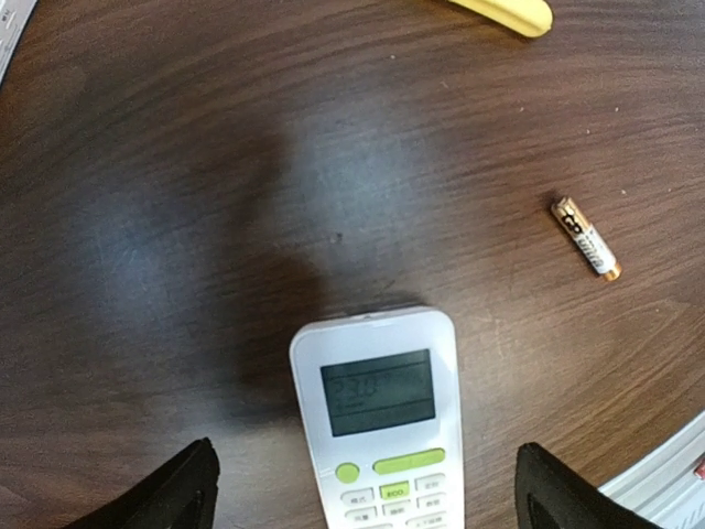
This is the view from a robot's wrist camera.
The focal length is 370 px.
range the surface at <130, 444> to the surface at <665, 223> (metres) ... 0.276
distance camera to the surface at <451, 194> (metres) ... 0.133
estimated depth of the surface at <317, 87> (metres) ... 0.125
